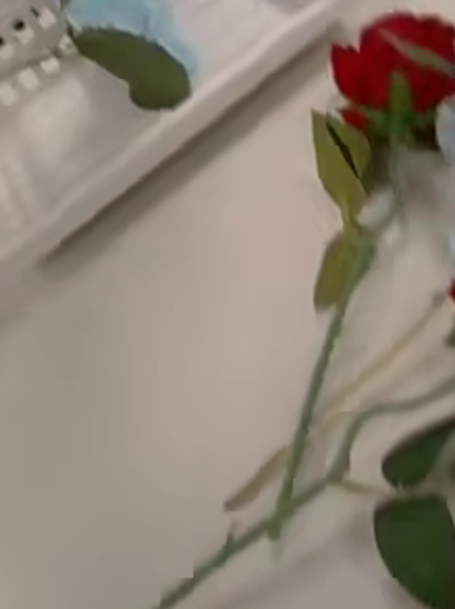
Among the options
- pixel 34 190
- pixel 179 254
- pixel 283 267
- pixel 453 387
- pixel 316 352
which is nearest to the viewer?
pixel 453 387

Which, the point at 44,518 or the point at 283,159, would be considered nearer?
the point at 44,518

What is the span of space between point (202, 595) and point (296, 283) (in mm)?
177

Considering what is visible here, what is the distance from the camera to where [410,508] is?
343 mm

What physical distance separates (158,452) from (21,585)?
9.9 cm

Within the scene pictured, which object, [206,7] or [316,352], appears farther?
[206,7]

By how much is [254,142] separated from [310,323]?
18.3 cm

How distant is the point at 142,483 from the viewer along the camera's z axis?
46.5 cm

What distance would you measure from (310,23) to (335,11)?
0.024 m

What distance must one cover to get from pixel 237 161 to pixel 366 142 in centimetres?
11.8

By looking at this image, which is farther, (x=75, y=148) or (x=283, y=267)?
(x=75, y=148)

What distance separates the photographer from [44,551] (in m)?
0.474

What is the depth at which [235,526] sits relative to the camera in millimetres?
419

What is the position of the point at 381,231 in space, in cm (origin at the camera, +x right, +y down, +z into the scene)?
(9.1, -4.3, 47.8)

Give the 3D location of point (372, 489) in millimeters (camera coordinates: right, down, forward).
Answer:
(68, 84, 389)

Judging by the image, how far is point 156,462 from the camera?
1.537 feet

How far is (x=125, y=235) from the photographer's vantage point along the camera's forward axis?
606 mm

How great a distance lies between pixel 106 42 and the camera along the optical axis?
0.617 m

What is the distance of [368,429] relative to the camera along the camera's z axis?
41.0 centimetres

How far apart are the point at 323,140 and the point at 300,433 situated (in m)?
0.201

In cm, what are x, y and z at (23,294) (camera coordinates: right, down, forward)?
(-15.2, -1.0, 63.0)

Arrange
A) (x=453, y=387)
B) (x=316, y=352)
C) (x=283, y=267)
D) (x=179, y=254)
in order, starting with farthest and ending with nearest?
1. (x=179, y=254)
2. (x=283, y=267)
3. (x=316, y=352)
4. (x=453, y=387)

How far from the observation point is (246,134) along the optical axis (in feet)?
1.981
